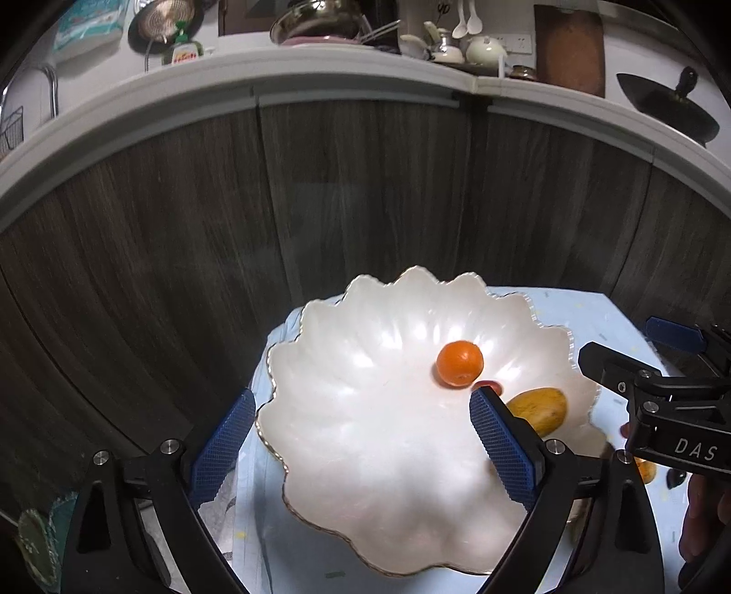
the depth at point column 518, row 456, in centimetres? That's 6.6 centimetres.
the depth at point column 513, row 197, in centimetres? That's 48.4 centimetres.
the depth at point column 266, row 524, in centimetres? That's 16.4 centimetres.
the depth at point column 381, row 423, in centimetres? That's 23.9 centimetres.
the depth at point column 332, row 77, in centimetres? That's 27.8 centimetres.
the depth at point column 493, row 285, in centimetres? That's 62.9 centimetres.
